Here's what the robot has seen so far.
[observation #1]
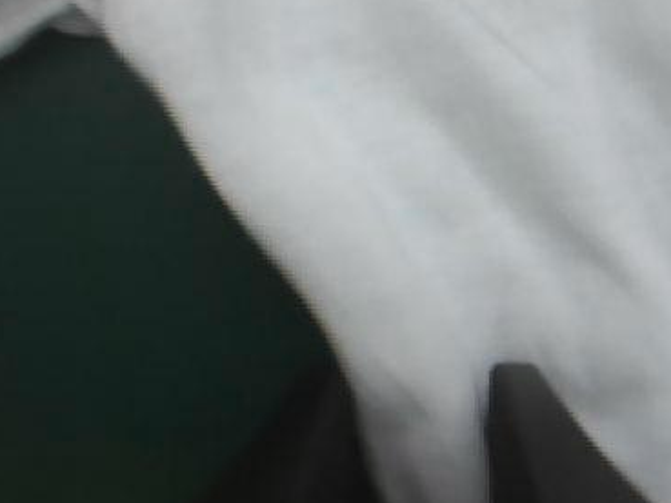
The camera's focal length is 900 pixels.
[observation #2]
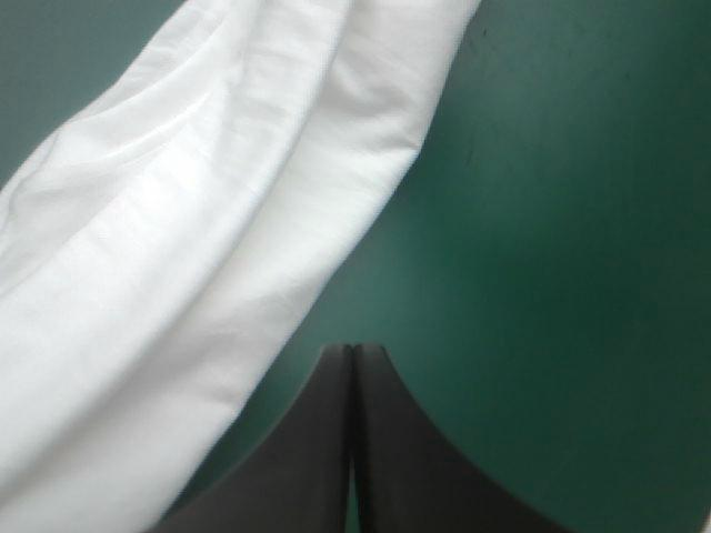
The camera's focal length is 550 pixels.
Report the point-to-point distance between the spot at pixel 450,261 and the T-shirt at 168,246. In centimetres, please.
14.2 cm.

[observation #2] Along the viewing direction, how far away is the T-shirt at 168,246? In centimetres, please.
25.1 cm.

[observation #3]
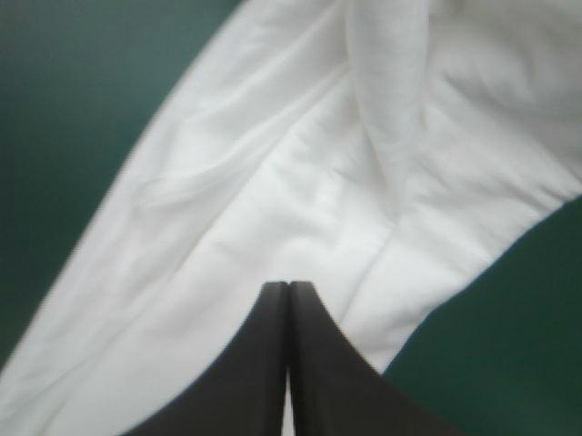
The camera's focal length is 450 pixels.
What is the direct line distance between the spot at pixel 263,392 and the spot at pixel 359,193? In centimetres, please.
13.6 cm.

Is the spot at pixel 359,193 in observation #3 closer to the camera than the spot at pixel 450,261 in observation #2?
Yep.

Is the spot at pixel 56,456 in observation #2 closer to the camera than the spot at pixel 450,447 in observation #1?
Nope.

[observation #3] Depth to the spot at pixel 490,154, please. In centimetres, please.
20.3 cm.

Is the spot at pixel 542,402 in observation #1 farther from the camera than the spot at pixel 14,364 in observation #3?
Nope.

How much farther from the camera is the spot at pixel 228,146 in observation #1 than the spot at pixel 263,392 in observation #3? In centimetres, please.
4.6 cm.

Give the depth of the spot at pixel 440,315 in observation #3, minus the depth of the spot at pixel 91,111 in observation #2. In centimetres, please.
-4.6 cm.

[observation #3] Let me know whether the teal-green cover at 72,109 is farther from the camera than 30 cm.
Nope.

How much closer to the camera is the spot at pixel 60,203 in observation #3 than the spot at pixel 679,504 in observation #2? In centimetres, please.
12.2 cm.

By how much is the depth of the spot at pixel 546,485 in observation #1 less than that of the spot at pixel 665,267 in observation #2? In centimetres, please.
23.9 cm.

